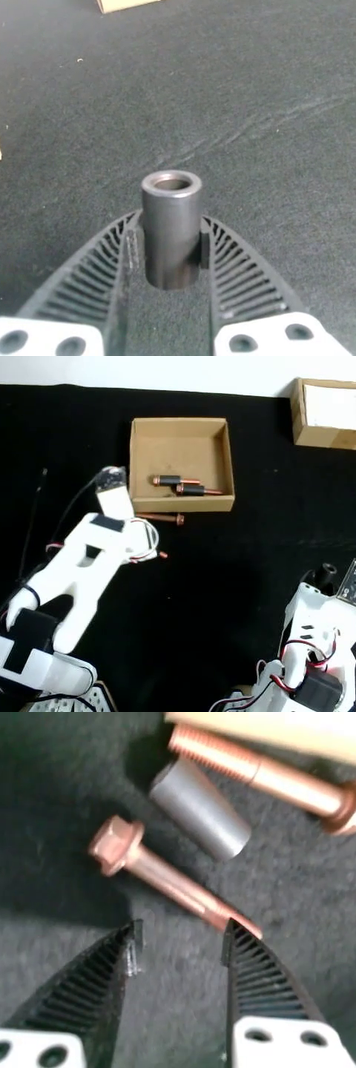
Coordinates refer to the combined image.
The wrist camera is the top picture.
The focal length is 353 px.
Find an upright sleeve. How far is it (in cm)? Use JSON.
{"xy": [171, 207], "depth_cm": 11.1}
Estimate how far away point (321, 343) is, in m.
0.072
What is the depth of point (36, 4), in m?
0.366
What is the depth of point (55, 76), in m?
0.310
